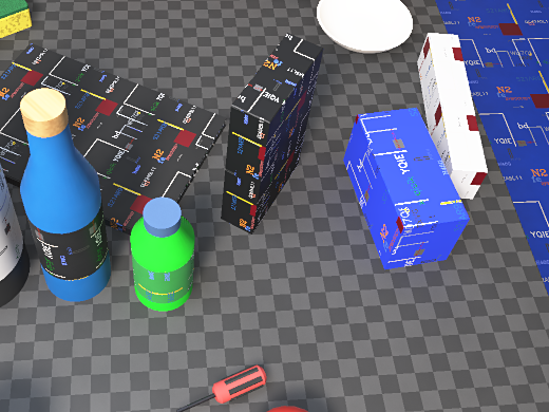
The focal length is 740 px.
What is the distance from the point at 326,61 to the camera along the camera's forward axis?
86.5cm

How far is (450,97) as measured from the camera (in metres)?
0.785

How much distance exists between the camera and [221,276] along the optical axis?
691 mm

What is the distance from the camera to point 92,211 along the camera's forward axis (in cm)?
56.7

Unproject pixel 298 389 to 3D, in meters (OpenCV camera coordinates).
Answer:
(0.020, 0.155, 0.639)

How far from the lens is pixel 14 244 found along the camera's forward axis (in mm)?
612

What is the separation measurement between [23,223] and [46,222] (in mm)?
161

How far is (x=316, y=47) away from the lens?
0.636m

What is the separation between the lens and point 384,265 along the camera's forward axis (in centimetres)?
71.1

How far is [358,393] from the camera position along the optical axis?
643mm

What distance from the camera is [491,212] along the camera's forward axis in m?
0.766

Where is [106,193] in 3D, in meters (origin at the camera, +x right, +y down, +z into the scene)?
(-0.165, -0.012, 0.714)

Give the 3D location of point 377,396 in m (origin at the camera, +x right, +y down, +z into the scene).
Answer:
(0.087, 0.161, 0.643)
